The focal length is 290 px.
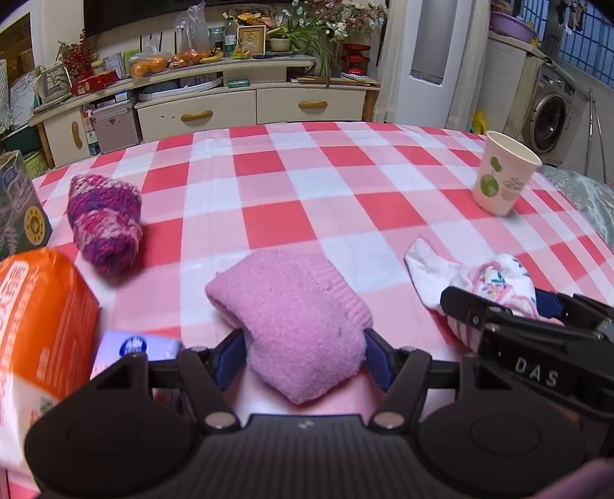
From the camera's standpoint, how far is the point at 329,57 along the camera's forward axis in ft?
3.43

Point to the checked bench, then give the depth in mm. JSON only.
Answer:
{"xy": [345, 215], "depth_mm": 239}

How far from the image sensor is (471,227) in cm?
24.4

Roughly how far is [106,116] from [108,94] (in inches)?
4.06

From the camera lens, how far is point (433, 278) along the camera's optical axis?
185 mm

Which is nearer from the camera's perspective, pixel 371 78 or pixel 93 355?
pixel 93 355

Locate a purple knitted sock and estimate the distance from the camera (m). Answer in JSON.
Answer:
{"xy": [106, 225], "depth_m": 0.152}

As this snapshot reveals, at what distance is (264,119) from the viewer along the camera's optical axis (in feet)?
3.75

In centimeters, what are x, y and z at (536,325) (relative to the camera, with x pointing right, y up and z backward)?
(10.0, -2.4, -9.2)

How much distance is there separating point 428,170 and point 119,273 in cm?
34.1

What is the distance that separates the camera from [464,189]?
0.29 metres

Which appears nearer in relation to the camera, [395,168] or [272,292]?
[272,292]

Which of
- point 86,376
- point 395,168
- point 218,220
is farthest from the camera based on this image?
point 395,168

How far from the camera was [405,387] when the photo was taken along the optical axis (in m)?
0.07

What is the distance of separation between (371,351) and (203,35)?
1.33 meters

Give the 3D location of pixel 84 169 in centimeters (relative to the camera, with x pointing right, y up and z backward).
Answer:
(-31.2, 14.0, -29.6)

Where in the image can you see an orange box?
[42,326]

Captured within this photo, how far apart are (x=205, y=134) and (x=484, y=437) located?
1.365 feet

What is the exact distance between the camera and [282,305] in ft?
0.40

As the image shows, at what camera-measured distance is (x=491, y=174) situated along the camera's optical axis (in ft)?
0.78
